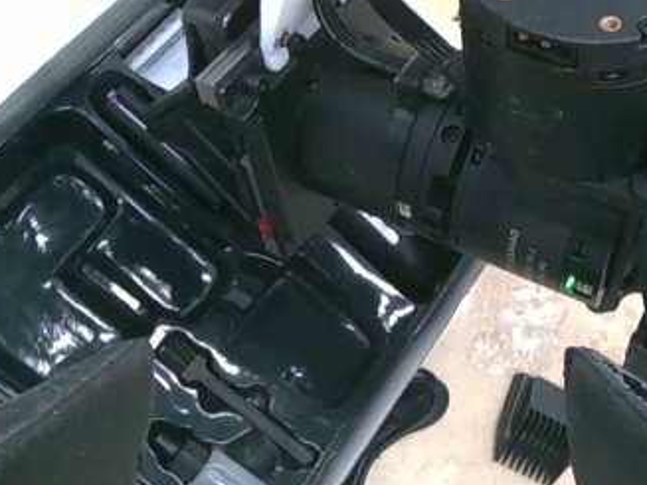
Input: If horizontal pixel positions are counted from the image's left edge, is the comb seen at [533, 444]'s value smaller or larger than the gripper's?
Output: Larger
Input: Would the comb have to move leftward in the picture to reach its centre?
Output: Yes
